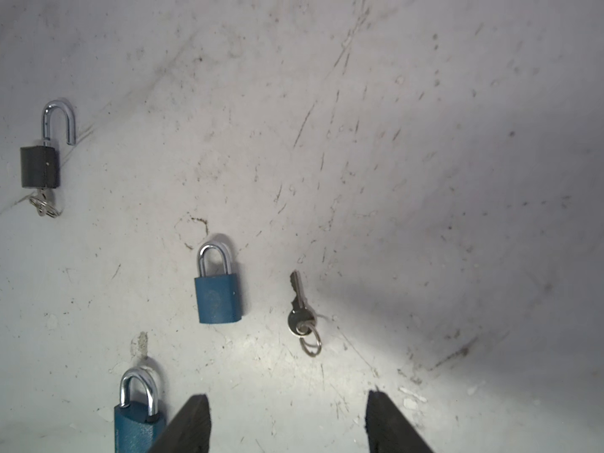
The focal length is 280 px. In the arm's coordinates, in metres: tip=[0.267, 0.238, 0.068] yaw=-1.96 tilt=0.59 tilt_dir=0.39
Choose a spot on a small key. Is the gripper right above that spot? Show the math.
Small key: pixel (299, 315)
Spot straight below the gripper: (326, 347)
Error right in the picture ≈ -0.014 m
Error up in the picture ≈ 0.015 m
Picture right, in the arm's axes = (cos(yaw), sin(yaw)) = (cos(-1.96), sin(-1.96)) = (-0.379, -0.925)
Picture up, in the arm's axes = (-sin(yaw), cos(yaw)) = (0.925, -0.379)
Move = error right × picture right + error up × picture up = -0.014 × (-0.379, -0.925) + 0.015 × (0.925, -0.379) = (0.019, 0.007) m
Target = tip + move = (0.267, 0.238) + (0.019, 0.007) = (0.286, 0.245) m
Length of the move = √(0.019² + 0.007²) = 0.02025 m
Lined up (within 0.02 m)? 0.02025 ≥ 0.02, so no
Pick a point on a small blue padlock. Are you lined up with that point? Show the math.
Small blue padlock: pixel (218, 289)
Spot straight below the gripper: (326, 347)
Error right in the picture ≈ -0.057 m
Error up in the picture ≈ 0.025 m
Picture right, in the arm's axes = (cos(yaw), sin(yaw)) = (cos(-1.96), sin(-1.96)) = (-0.379, -0.925)
Picture up, in the arm's axes = (-sin(yaw), cos(yaw)) = (0.925, -0.379)
Move = error right × picture right + error up × picture up = -0.057 × (-0.379, -0.925) + 0.025 × (0.925, -0.379) = (0.045, 0.043) m
Target = tip + move = (0.267, 0.238) + (0.045, 0.043) = (0.312, 0.281) m
Length of the move = √(0.045² + 0.043²) = 0.062 m
Lined up (within 0.02 m)? 0.062 ≥ 0.02, so no
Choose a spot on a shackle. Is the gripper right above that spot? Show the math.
Shackle: pixel (139, 373)
Spot straight below the gripper: (326, 347)
Error right in the picture ≈ -0.121 m
Error up in the picture ≈ -0.032 m
Picture right, in the arm's axes = (cos(yaw), sin(yaw)) = (cos(-1.96), sin(-1.96)) = (-0.379, -0.925)
Picture up, in the arm's axes = (-sin(yaw), cos(yaw)) = (0.925, -0.379)
Move = error right × picture right + error up × picture up = -0.121 × (-0.379, -0.925) + (-0.032) × (0.925, -0.379) = (0.016, 0.124) m
Target = tip + move = (0.267, 0.238) + (0.016, 0.124) = (0.283, 0.362) m
Length of the move = √(0.016² + 0.124²) = 0.125 m
Lined up (within 0.02 m)? 0.125 ≥ 0.02, so no
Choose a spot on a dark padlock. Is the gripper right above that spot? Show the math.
Dark padlock: pixel (38, 157)
Spot straight below the gripper: (326, 347)
Error right in the picture ≈ -0.213 m
Error up in the picture ≈ 0.104 m
Picture right, in the arm's axes = (cos(yaw), sin(yaw)) = (cos(-1.96), sin(-1.96)) = (-0.379, -0.925)
Picture up, in the arm's axes = (-sin(yaw), cos(yaw)) = (0.925, -0.379)
Move = error right × picture right + error up × picture up = -0.213 × (-0.379, -0.925) + 0.104 × (0.925, -0.379) = (0.177, 0.158) m
Target = tip + move = (0.267, 0.238) + (0.177, 0.158) = (0.444, 0.396) m
Length of the move = √(0.177² + 0.158²) = 0.237 m
Lined up (within 0.02 m)? 0.237 ≥ 0.02, so no
